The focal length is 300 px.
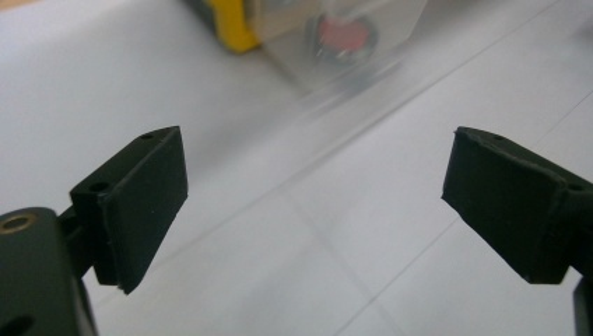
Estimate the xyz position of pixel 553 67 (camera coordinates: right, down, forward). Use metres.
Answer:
(0.249, -0.098, 0.293)

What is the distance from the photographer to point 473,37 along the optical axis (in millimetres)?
307

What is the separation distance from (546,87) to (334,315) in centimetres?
28.3

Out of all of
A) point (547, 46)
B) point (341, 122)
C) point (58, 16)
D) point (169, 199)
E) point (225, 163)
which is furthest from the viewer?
point (547, 46)

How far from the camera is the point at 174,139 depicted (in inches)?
3.43

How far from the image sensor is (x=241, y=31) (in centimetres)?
24.4

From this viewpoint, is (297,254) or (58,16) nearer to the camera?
(297,254)

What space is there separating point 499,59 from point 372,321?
0.28 m

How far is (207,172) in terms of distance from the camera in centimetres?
21.3

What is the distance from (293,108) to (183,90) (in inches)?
3.58

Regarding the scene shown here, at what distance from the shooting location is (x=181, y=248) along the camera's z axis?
0.19 m

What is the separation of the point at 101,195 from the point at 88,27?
29.7 cm

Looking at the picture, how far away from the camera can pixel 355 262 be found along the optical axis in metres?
0.19

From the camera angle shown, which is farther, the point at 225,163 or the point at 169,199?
the point at 225,163

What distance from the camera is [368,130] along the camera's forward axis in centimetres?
23.9

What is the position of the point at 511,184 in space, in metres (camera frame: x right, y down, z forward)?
(0.052, 0.004, 0.074)

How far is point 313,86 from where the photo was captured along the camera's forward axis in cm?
25.3
